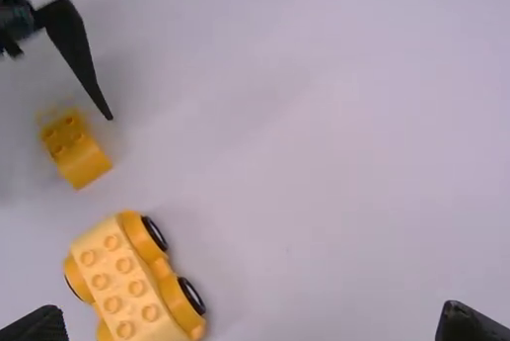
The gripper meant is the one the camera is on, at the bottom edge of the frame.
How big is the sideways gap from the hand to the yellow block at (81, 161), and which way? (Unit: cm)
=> Left 11.8 cm.
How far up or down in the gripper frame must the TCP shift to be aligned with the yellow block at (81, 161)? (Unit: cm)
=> Down 3.2 cm.
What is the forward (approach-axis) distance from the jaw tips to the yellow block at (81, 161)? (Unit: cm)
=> 18.0 cm.
